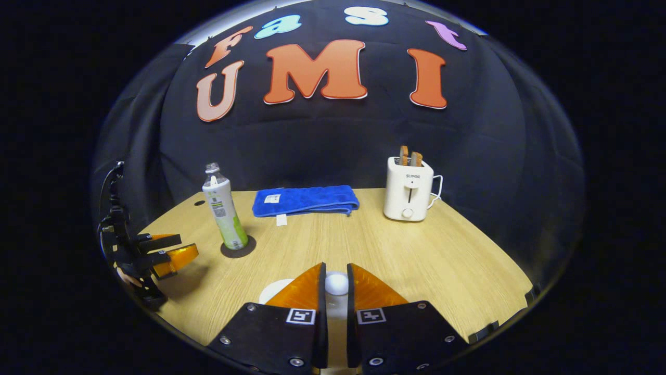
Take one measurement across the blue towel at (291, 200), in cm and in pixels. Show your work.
True size ≈ 36.4 cm
Edge pixels: (253, 202), (357, 199)
Size in the image = √((357 − 253)² + (202 − 199)²) = 104 px
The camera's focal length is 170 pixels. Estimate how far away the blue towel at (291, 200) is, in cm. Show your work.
Depth = focal length × true size / size in the image = 170 × 36.4 / 104 = 59.5 cm
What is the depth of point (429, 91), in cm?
46.0
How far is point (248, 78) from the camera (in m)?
0.459
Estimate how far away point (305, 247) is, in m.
0.362
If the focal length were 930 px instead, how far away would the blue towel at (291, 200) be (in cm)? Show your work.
Depth = focal length × true size / size in the image = 930 × 36.4 / 104 = 325.5 cm
